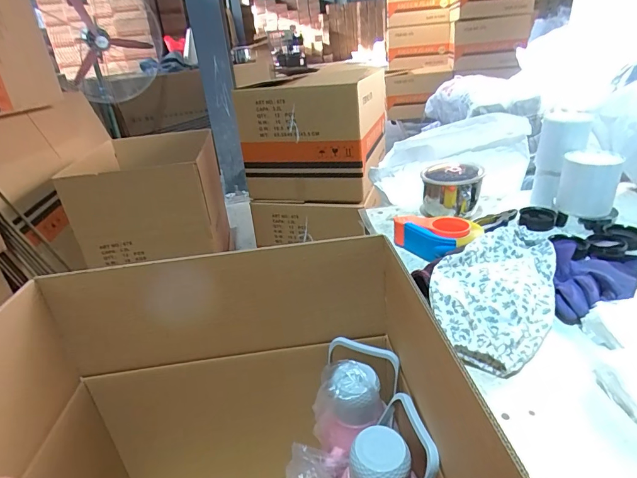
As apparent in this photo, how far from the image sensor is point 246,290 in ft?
2.638

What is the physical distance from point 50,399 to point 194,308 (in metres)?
0.361

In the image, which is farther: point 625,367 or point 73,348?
point 73,348

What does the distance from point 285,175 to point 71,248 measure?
0.913 m

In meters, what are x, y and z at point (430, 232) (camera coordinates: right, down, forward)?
(0.223, -0.013, 0.786)

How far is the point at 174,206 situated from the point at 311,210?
53.4 centimetres

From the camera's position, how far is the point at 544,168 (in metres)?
0.933

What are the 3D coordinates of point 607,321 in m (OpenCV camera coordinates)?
(0.406, 0.115, 0.558)

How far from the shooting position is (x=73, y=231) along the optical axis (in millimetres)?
1570

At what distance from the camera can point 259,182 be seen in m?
1.650

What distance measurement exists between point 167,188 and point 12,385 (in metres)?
0.786

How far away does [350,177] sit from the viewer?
5.069 feet

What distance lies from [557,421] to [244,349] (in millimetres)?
592

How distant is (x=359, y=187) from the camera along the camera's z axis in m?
1.539

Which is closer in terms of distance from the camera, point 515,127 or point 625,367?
point 625,367

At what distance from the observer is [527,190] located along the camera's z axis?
1102 mm

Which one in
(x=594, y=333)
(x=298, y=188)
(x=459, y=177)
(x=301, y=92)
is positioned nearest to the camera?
(x=594, y=333)

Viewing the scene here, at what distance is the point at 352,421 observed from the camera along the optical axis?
2.545 feet

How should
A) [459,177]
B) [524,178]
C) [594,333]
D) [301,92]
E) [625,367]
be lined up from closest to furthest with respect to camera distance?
[625,367] < [594,333] < [459,177] < [524,178] < [301,92]

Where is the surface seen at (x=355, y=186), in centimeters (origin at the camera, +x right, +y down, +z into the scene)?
(14.3, -20.4, 154.3)

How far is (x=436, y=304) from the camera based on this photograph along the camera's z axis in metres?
0.602

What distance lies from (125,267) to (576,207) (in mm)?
930

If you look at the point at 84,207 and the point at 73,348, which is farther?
the point at 84,207
